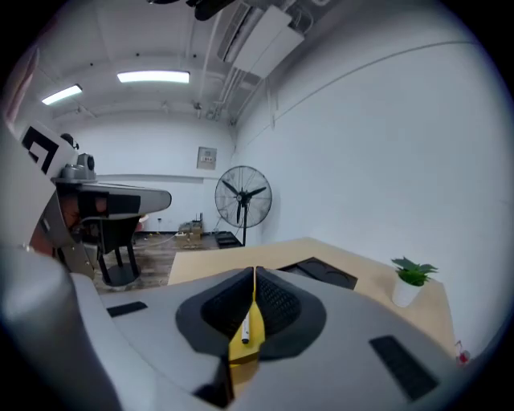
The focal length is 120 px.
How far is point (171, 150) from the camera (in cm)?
227.9
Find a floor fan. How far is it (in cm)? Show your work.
Location: (243, 192)
Opposite edges: (225, 173), (261, 220)
Apparent size = √((261 − 225)² + (220 − 173)²) = 59 px
Actual size ≈ 74.0 cm
Distance from the camera = focal length × actual size ÷ apparent size = 120 × 74.0 ÷ 59 = 150.5 cm
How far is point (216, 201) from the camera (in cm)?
153.3
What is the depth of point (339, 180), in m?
0.754
